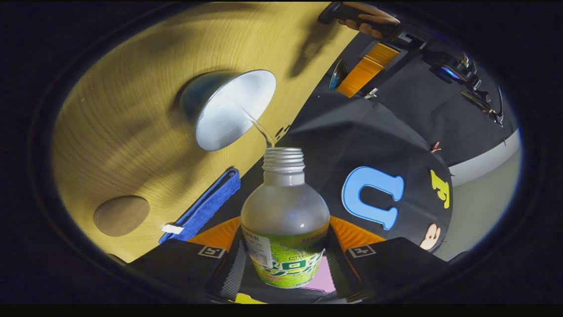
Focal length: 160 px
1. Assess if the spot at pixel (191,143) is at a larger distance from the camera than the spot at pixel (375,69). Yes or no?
Yes.
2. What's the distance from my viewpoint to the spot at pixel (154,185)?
Roughly 143mm.
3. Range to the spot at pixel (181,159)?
Roughly 177mm.
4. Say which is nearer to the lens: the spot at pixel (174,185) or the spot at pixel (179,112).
The spot at pixel (179,112).
